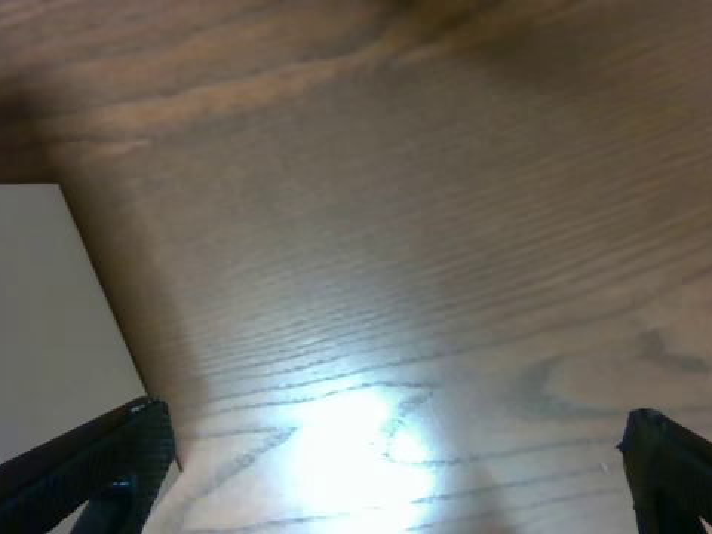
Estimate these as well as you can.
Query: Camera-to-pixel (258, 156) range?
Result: About 267mm.
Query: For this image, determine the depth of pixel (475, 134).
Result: About 254mm.
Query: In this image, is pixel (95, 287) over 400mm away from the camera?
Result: No.
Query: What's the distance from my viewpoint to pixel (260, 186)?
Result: About 269mm.
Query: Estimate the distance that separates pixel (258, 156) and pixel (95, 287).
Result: About 120mm.
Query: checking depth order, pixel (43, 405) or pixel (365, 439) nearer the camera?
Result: Pixel (43, 405).
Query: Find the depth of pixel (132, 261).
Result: About 283mm.
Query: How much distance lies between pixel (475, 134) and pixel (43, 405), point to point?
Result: About 243mm.
